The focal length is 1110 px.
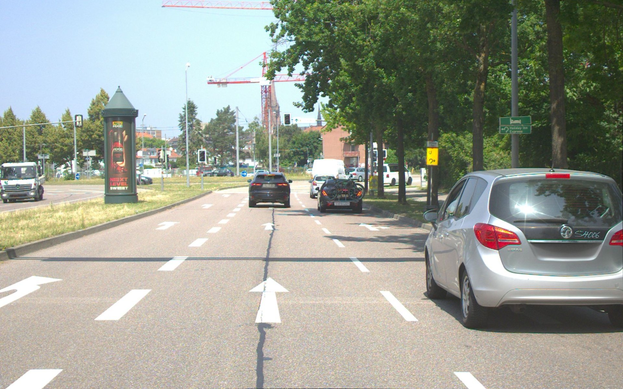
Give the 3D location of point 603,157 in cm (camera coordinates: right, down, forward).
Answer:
(1050, -117, 3970)

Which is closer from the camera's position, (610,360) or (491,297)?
(610,360)

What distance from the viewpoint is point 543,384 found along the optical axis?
818 centimetres

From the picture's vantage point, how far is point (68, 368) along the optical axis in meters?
8.58

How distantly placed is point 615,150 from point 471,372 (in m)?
38.7

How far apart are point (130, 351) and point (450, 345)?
282 centimetres

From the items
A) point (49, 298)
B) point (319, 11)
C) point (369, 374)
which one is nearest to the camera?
point (369, 374)

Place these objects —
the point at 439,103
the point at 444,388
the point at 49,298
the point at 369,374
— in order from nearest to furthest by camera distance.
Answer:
the point at 444,388
the point at 369,374
the point at 49,298
the point at 439,103

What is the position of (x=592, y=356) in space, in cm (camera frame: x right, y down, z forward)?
(240, 139, 942)

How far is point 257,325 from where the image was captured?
11196mm

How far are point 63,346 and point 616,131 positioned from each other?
34.0 meters

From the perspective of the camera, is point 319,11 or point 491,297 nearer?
point 491,297

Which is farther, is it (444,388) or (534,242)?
(534,242)

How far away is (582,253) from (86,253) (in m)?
12.7

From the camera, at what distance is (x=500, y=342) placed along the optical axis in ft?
33.3

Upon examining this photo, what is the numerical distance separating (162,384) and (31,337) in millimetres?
2713

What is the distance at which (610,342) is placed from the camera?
33.3 ft

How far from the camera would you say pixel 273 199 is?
51.3 m

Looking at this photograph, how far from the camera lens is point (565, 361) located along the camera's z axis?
941 cm

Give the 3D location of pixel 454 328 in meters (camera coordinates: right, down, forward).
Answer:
(1.44, 1.37, 11.05)

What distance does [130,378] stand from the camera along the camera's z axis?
326 inches

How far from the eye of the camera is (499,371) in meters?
8.67

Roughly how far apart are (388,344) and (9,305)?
16.2 ft
